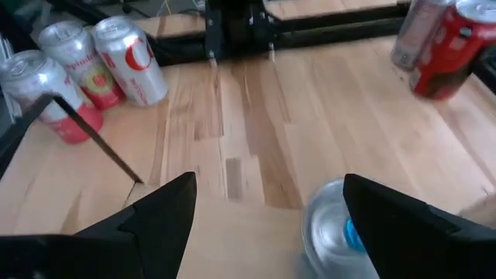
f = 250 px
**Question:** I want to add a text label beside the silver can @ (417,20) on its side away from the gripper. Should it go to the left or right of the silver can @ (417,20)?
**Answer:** Right

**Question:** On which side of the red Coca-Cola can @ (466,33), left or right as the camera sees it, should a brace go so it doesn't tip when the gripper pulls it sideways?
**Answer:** Left

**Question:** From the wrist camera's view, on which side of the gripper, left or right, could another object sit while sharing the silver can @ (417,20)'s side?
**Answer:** Right

